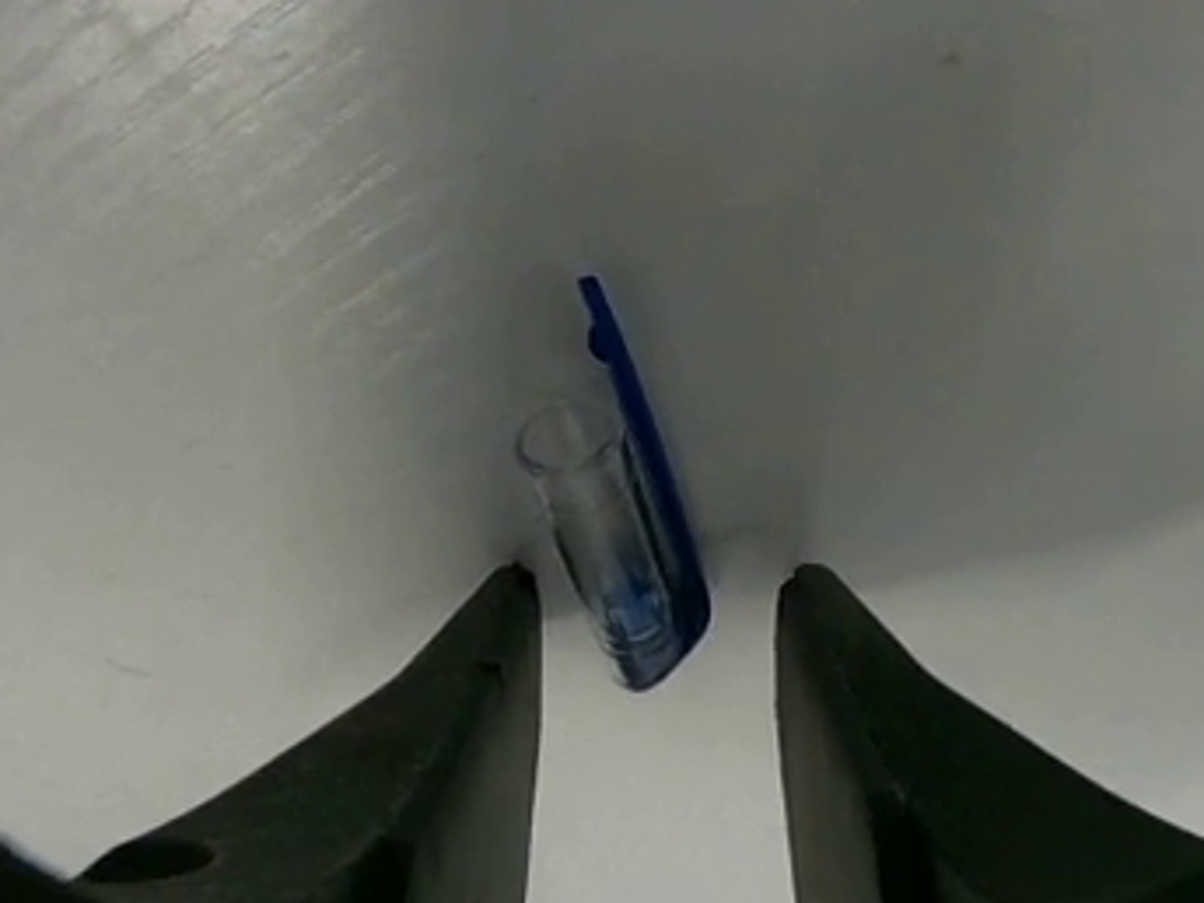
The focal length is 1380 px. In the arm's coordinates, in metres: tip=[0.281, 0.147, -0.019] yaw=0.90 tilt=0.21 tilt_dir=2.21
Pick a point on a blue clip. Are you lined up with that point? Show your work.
Blue clip: at (673, 537)
Going straight down, the gripper lands at: (654, 588)
Error right in the picture: about 0.002 m
Error up in the picture: about 0.008 m
Picture right, in the arm's axes = (cos(yaw), sin(yaw)) = (cos(0.90), sin(0.90)) = (0.622, 0.783)
Picture up, in the arm's axes = (-sin(yaw), cos(yaw)) = (-0.783, 0.622)
Move = error right * picture right + error up * picture up = 0.002 * (0.622, 0.783) + 0.008 * (-0.783, 0.622) = (-0.005, 0.007) m
New position = tip + move = (0.281, 0.147) + (-0.005, 0.007) = (0.276, 0.154) m
Length of the move = sqrt((-0.005)^2 + 0.007^2) = 0.009 m
Lined up (within 0.02 m)? 0.009 < 0.02, so yes
